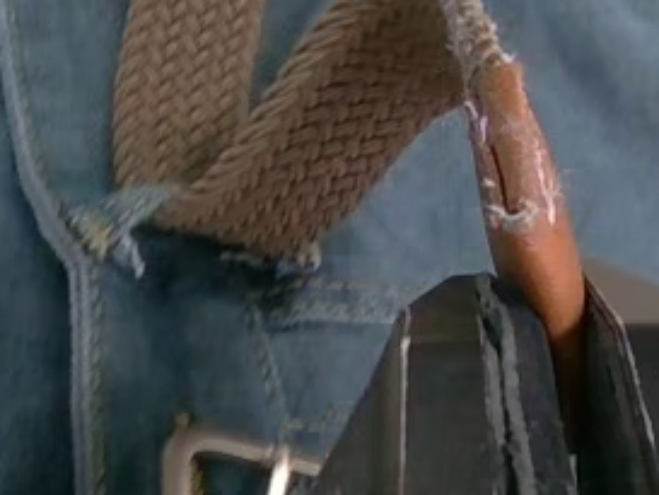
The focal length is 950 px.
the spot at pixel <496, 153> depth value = 8.1 centimeters
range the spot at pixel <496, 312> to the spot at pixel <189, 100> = 14.0 centimeters
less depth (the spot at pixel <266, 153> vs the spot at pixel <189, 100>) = the spot at pixel <266, 153>
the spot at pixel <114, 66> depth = 21.7 centimeters
